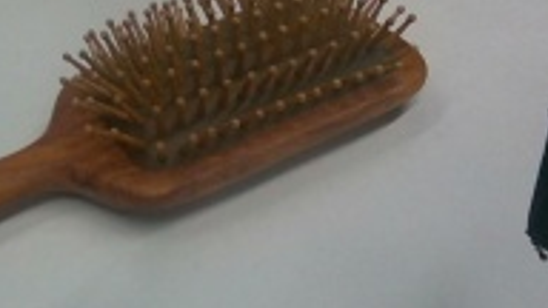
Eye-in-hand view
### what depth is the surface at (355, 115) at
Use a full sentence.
The surface at (355, 115) is at a depth of 8.4 in.

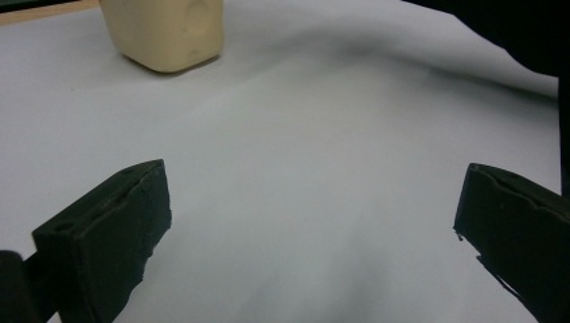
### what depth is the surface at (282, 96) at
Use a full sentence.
The surface at (282, 96) is at a depth of 10.2 in.

